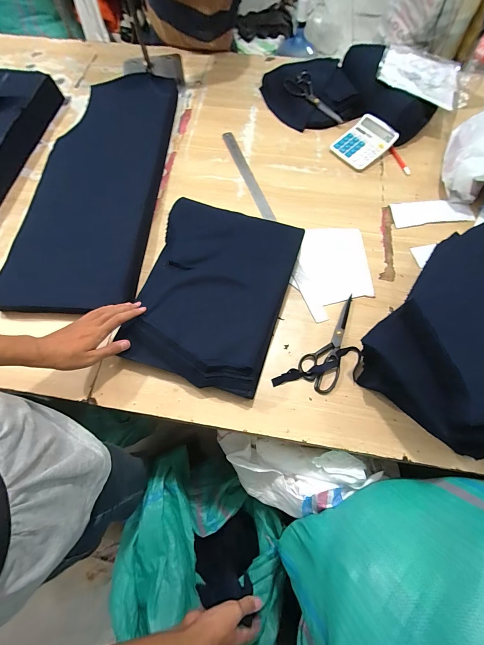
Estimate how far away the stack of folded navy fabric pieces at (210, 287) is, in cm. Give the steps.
Edges: (250, 216), (196, 387)
True size ≈ 37.6 cm
Apparent size = √((250 − 196)² + (387 − 216)²) = 179 px
Focal length ≈ 280 px
Depth = focal length × true size / apparent size = 280 × 37.6 / 179 = 58.8 cm
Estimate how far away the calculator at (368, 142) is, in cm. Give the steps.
Edges: (343, 162), (385, 123)
True size ≈ 16.5 cm
Apparent size = √((385 − 343)² + (162 − 123)²) = 57 px
Depth = focal length × true size / apparent size = 280 × 16.5 / 57 = 81.1 cm
